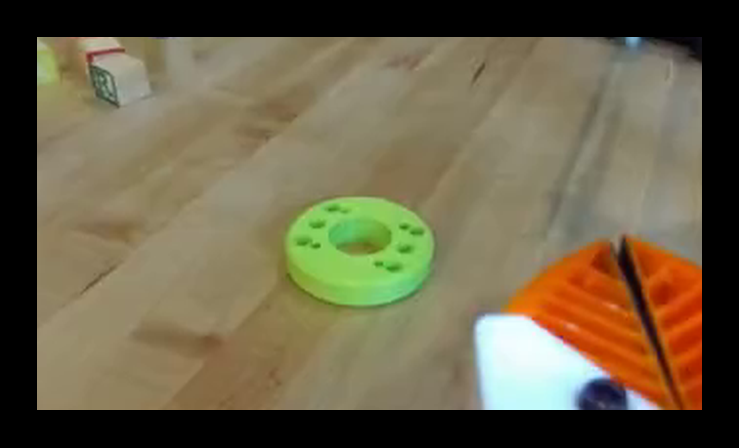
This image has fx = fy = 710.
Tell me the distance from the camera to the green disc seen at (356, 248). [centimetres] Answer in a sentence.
I'd estimate 44.8cm.
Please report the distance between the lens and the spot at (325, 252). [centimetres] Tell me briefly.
About 41.8cm from the camera.
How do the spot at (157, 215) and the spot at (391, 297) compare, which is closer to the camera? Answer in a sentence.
That's the spot at (391, 297).
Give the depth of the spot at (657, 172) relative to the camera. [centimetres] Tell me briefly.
Approximately 54.3cm.
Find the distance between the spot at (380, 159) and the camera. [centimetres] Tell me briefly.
Somewhere near 54.2cm.
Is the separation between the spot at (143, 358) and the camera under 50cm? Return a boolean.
True
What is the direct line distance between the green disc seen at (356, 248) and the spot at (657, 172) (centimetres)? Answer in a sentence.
I get 26.0cm.
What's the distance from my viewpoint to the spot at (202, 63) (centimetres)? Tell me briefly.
Close to 66.7cm.
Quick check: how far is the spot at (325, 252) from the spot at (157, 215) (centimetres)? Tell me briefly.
12.6cm
